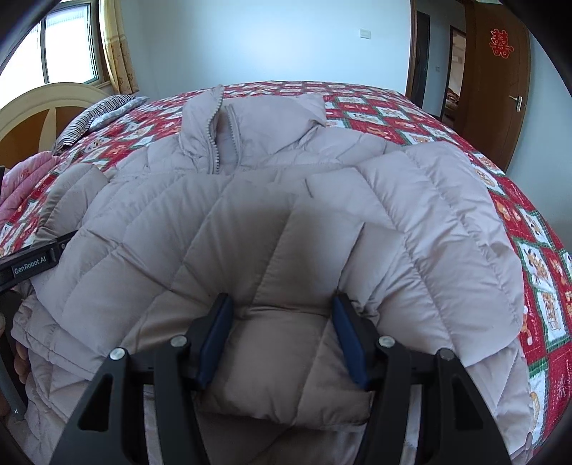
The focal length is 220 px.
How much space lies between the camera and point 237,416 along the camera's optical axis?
71 millimetres

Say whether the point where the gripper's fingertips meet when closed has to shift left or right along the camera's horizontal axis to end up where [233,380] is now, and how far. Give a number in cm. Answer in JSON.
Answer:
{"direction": "left", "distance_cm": 2.0}

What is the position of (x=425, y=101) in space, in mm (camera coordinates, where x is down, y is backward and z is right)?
(-2444, -2516, 2492)

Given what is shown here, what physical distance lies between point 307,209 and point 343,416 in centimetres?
10.7

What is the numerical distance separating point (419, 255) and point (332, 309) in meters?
0.056

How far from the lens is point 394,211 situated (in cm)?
12.1

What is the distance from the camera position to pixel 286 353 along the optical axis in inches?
3.40

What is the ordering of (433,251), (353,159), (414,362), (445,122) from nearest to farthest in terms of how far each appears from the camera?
(414,362) → (433,251) → (353,159) → (445,122)

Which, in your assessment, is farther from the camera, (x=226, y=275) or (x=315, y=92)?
(x=315, y=92)

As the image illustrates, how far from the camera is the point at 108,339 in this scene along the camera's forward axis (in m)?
0.078

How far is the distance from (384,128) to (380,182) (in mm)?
302

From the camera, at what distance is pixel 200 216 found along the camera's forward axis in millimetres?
130

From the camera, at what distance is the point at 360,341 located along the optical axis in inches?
2.85

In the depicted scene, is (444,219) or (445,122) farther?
(445,122)

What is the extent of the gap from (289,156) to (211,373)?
0.651ft

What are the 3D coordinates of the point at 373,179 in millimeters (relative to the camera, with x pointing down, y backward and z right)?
(-47, -142, 67)

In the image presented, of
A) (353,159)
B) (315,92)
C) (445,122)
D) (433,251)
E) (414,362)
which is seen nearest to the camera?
(414,362)

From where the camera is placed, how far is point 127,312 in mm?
91

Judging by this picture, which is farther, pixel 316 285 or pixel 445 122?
pixel 445 122

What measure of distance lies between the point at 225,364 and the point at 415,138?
1.445 feet

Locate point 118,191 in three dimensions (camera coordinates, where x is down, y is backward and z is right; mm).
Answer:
(-52, -170, -160)

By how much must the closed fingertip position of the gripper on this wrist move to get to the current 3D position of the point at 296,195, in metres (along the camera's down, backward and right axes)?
(-0.067, -0.007, 0.010)

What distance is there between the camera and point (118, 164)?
0.785 ft

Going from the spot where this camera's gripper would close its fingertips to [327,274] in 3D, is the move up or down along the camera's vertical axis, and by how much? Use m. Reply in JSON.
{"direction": "up", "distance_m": 0.021}

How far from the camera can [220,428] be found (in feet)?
0.223

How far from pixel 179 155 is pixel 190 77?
2.142 meters

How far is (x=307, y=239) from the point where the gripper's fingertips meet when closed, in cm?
4.4
